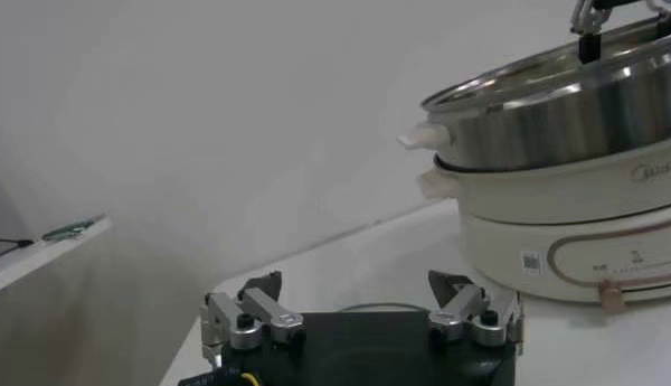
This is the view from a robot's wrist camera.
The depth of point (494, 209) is 37 centimeters.
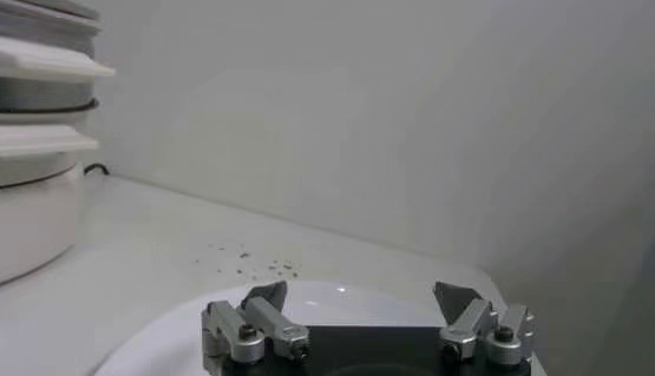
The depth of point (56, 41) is 31 centimeters.
